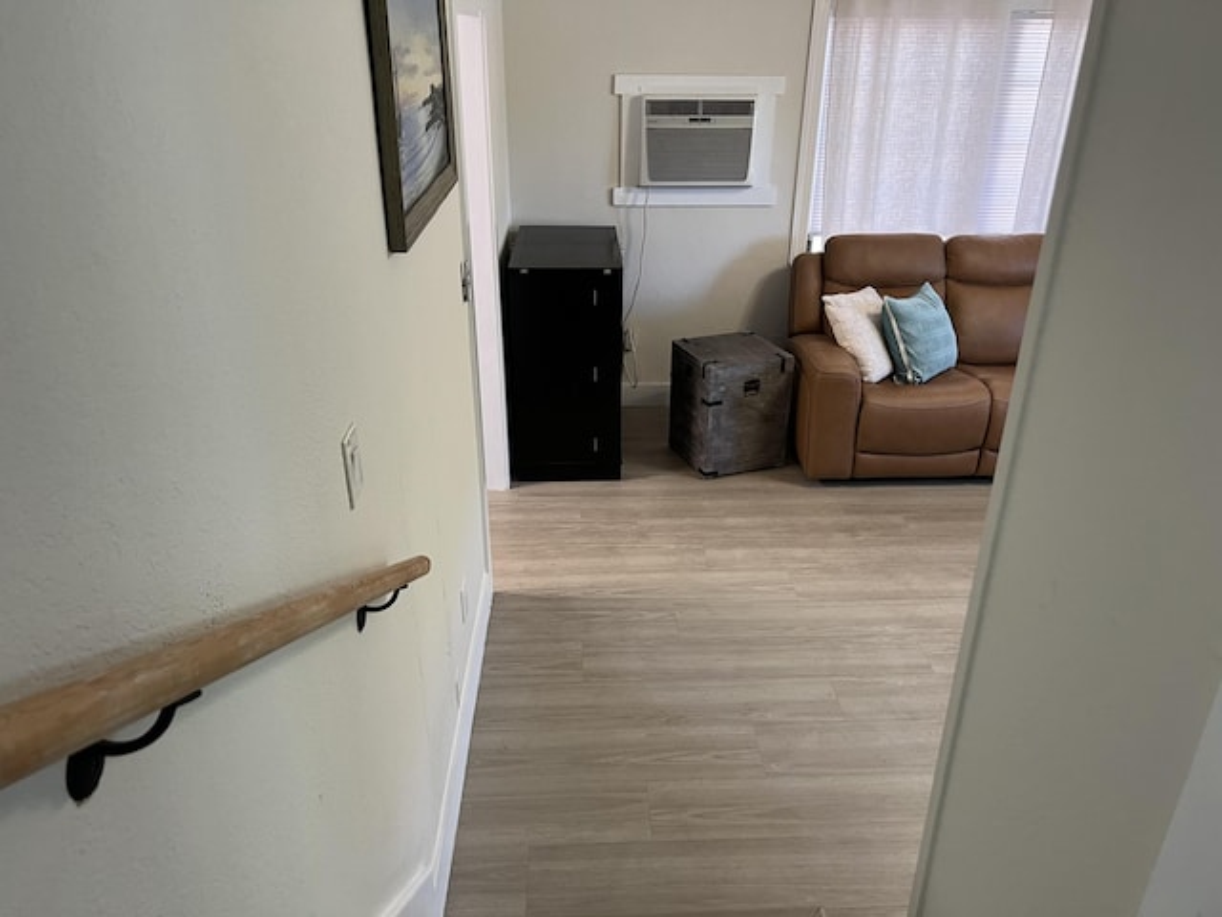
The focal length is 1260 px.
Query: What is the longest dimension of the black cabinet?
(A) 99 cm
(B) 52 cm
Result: (A) 99 cm
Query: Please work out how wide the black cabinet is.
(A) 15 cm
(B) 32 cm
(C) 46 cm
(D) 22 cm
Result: (C) 46 cm
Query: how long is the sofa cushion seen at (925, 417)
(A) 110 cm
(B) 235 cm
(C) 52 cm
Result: (C) 52 cm
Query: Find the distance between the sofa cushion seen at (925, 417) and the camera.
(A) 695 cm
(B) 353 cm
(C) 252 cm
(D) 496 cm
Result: (D) 496 cm
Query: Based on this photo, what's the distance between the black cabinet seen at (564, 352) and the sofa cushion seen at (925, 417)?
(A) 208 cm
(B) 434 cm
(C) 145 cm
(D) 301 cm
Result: (C) 145 cm
